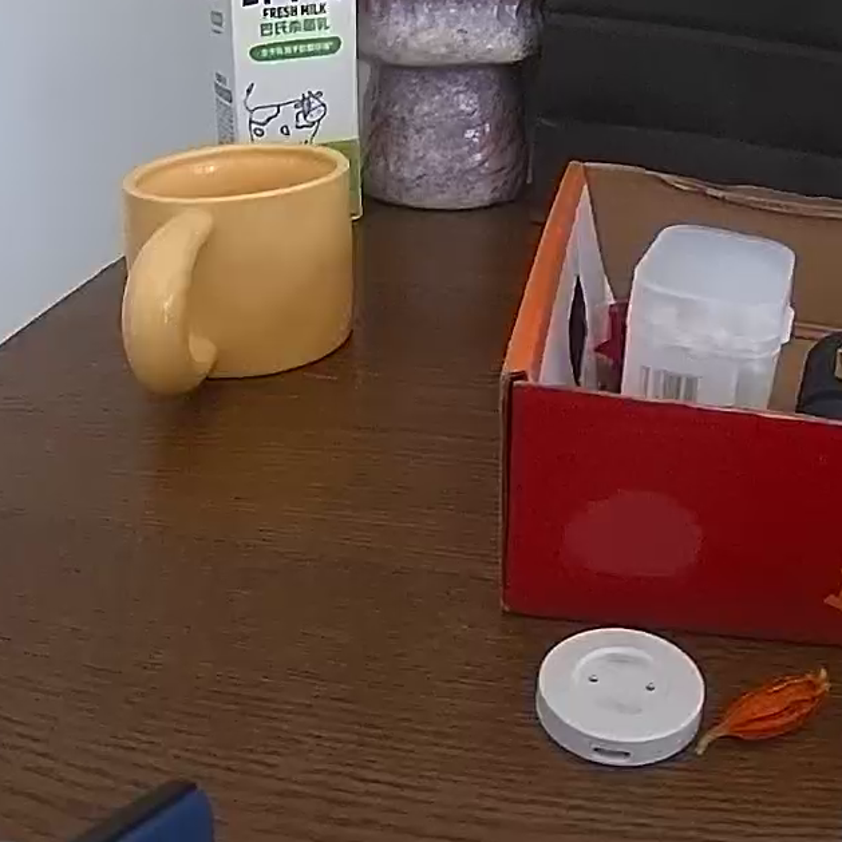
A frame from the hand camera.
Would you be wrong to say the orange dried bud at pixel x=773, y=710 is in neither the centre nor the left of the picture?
No
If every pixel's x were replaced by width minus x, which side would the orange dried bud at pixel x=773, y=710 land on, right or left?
Left
